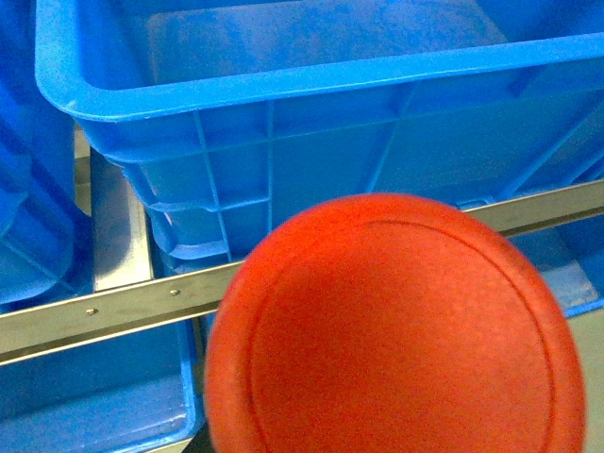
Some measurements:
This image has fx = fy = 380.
what depth is the red button at 392,330 at Answer: Its depth is about 8.2 cm.
Does point 58,35 lie farther from the camera than point 310,388? Answer: Yes
Range to point 426,293? Answer: 8.4 cm or so.
Which is closer to where the photo was taken from, point 240,149 or point 269,403? Answer: Point 269,403 is in front.
The red button at 392,330 to point 584,199, how far? Answer: Around 34.7 cm.
What is the direct line distance between point 522,290 and point 310,388? Answer: My estimate is 5.1 cm.
